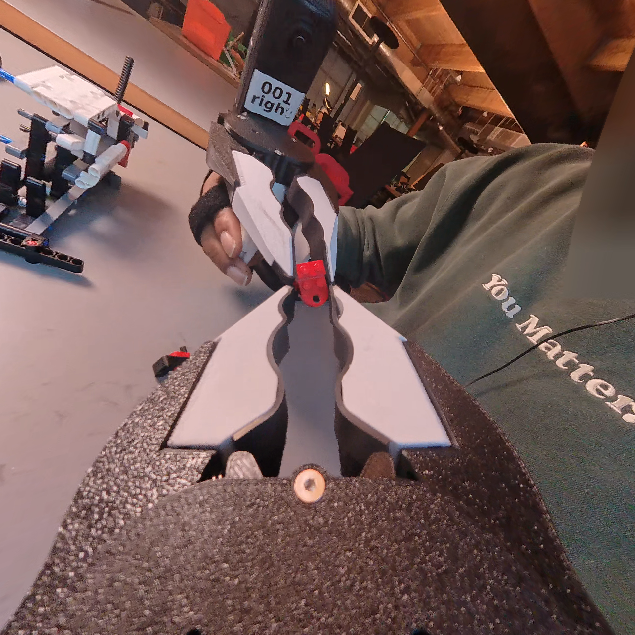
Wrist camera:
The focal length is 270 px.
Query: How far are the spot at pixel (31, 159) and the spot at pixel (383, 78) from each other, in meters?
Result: 6.615 meters
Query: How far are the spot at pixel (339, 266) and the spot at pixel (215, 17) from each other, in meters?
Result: 2.987 meters
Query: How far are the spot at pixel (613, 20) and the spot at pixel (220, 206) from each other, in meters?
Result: 5.108 meters
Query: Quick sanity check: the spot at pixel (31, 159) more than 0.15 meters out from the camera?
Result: yep
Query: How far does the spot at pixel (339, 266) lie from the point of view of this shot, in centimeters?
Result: 43.6 centimeters
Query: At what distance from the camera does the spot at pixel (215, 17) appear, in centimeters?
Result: 212.4 centimeters
